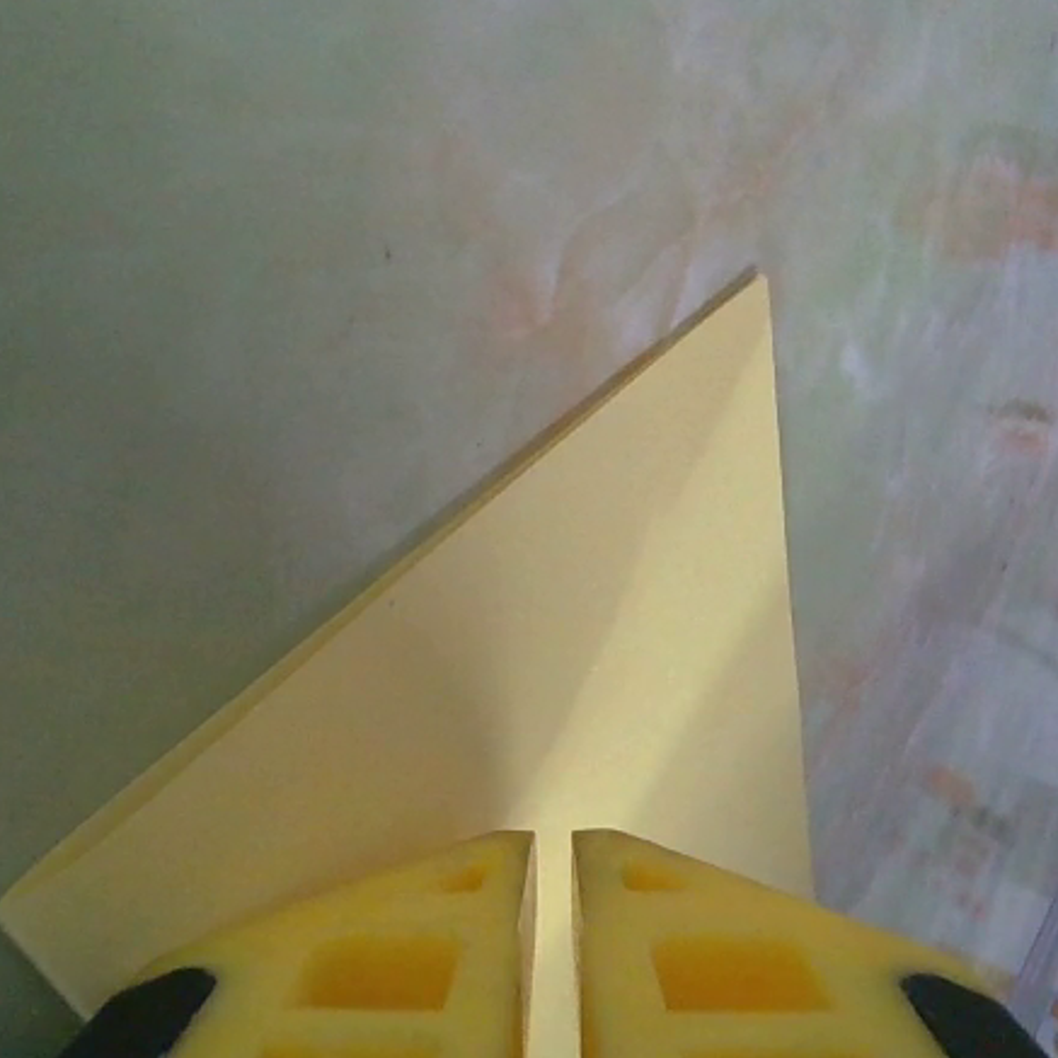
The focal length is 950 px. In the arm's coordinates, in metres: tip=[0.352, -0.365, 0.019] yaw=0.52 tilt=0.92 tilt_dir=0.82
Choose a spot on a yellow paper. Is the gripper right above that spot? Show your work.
Yellow paper: pixel (570, 664)
Where the gripper would land: (511, 798)
Error right in the picture ≈ 0.009 m
Error up in the picture ≈ 0.012 m
Picture right, in the arm's axes = (cos(yaw), sin(yaw)) = (cos(0.52), sin(0.52)) = (0.868, 0.497)
Picture up, in the arm's axes = (-sin(yaw), cos(yaw)) = (-0.497, 0.868)
Move = error right × picture right + error up × picture up = 0.009 × (0.868, 0.497) + 0.012 × (-0.497, 0.868) = (0.002, 0.015) m
New position = tip + move = (0.352, -0.365) + (0.002, 0.015) = (0.354, -0.350) m
Distance to move = √(0.002² + 0.015²) = 0.015 m
Lined up (within 0.02 m)? 0.015 < 0.02, so yes
